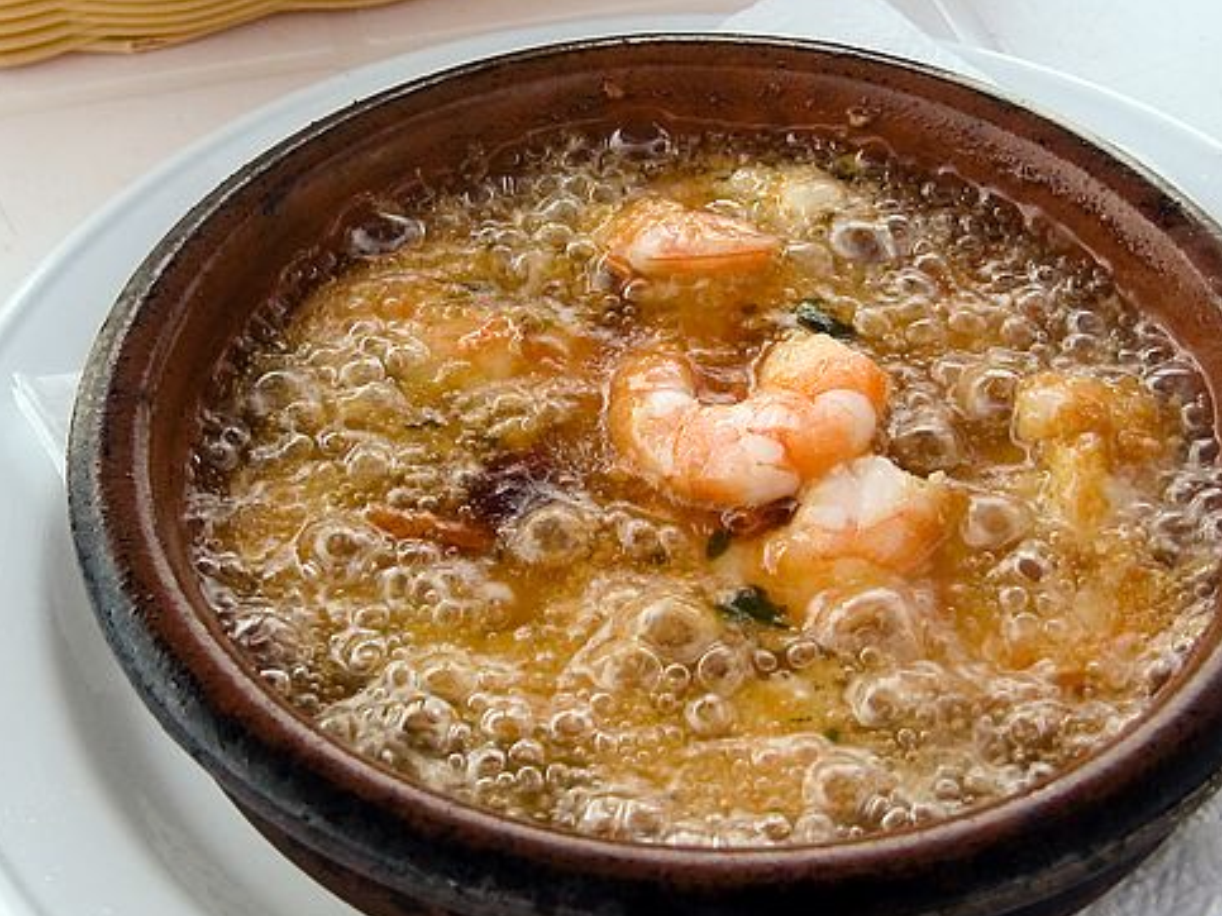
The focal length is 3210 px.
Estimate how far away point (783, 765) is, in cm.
37.4
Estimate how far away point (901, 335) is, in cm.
42.9
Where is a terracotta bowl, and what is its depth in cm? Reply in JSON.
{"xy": [697, 886], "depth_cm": 34.4}
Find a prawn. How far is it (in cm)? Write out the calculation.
Pixel: (750, 428)
Edge pixels: (611, 439), (886, 401)
Size in pixels = √((886 − 611)² + (439 − 401)²) = 278 px
Actual size ≈ 3.5 cm
Distance = focal length × actual size ÷ size in pixels = 3210 × 3.5 ÷ 278 = 40.4 cm
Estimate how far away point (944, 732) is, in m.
0.379
